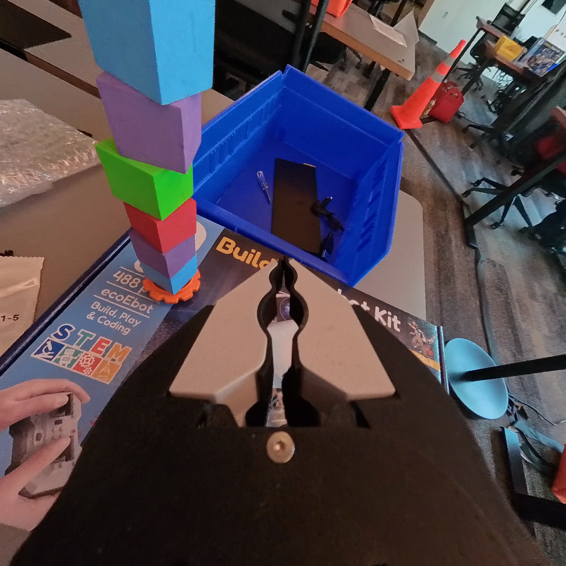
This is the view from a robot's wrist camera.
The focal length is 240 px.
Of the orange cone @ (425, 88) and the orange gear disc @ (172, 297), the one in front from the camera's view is the orange gear disc.
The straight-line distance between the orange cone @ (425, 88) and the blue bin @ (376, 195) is two hundred ninety-five centimetres.
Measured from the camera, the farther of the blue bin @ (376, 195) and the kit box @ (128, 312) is the blue bin.
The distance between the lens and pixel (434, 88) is two hundred thirty centimetres.
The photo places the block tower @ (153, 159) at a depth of nine centimetres.
